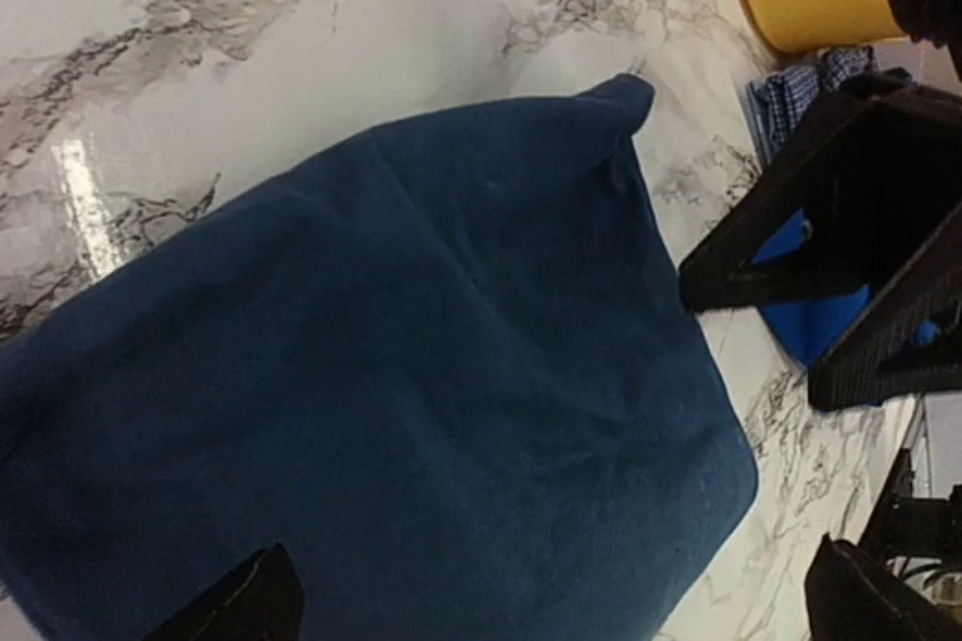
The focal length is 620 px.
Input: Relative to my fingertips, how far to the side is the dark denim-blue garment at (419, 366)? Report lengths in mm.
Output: left 38mm
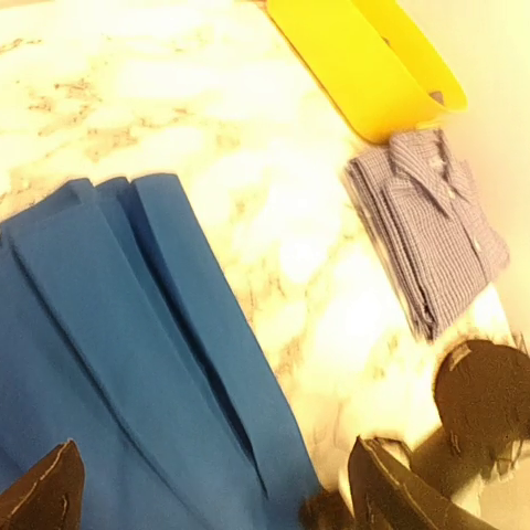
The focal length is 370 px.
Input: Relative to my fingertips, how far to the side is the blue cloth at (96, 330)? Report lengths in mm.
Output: left 67mm
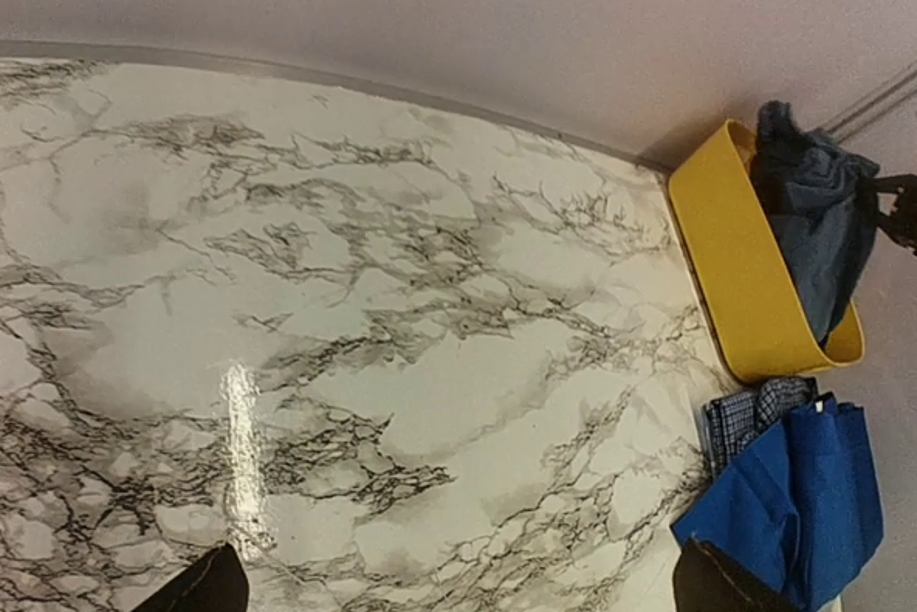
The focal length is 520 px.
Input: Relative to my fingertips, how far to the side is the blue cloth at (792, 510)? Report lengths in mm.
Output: right 299mm
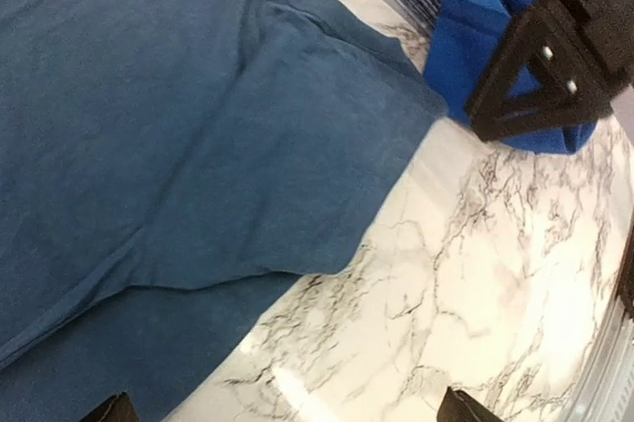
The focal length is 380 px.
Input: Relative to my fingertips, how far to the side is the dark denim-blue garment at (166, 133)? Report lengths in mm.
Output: left 75mm
